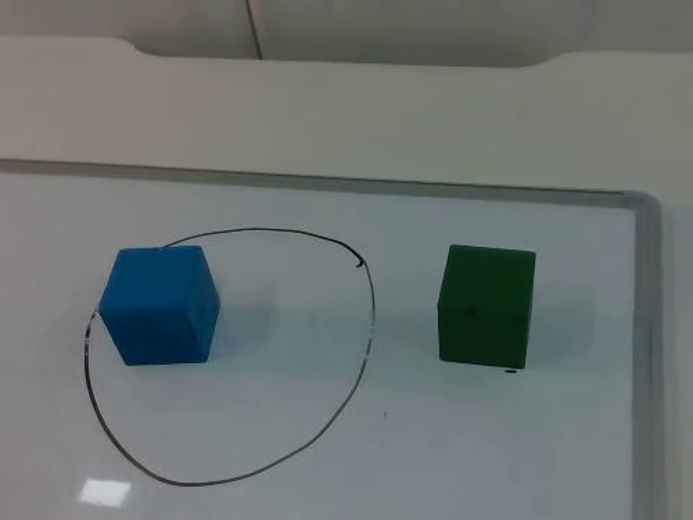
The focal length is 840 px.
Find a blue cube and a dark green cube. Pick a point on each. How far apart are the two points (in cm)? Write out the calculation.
Blue cube: at (160, 305), depth ≈ 46.6 cm
Dark green cube: at (485, 297), depth ≈ 45.5 cm
Difference across the image ≈ 17.8 cm
Depth difference = 46.6 - 45.5 = 1.1 cm
Straight-line distance = sqrt(difference across the image^2 + depth difference^2) = sqrt(17.8^2 + 1.1^2) = 17.8 cm
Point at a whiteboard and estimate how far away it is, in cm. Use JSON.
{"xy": [503, 481], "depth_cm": 43.7}
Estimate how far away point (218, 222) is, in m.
0.595
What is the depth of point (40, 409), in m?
0.491
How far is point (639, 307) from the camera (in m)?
0.512
